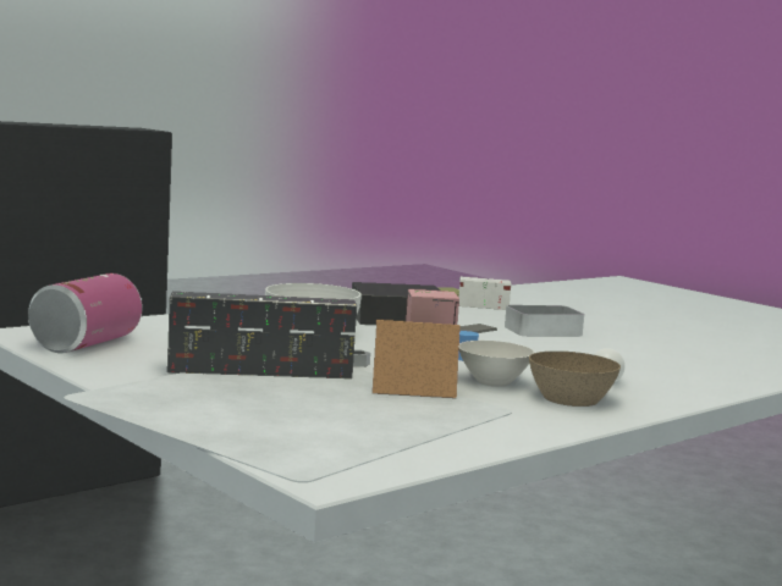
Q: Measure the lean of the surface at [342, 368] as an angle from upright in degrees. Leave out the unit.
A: 0
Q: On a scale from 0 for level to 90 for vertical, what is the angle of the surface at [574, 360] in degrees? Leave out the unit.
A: 73
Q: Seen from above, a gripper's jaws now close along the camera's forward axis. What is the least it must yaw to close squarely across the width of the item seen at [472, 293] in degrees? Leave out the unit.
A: 3
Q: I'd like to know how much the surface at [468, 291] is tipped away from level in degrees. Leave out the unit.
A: 90
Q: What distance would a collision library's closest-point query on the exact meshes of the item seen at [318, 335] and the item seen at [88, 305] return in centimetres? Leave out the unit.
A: 9.0
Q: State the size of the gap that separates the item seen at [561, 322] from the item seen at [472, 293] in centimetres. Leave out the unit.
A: 11.0
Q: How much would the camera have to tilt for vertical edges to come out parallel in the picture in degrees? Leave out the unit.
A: 10
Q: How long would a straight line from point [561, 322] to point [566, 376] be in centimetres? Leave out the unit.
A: 37.0
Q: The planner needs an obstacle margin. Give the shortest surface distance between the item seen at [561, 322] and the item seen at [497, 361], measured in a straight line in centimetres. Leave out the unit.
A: 22.5
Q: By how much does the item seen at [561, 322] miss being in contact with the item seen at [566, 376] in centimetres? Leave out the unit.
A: 26.0
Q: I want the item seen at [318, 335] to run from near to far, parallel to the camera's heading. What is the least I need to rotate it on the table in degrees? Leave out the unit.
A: 83
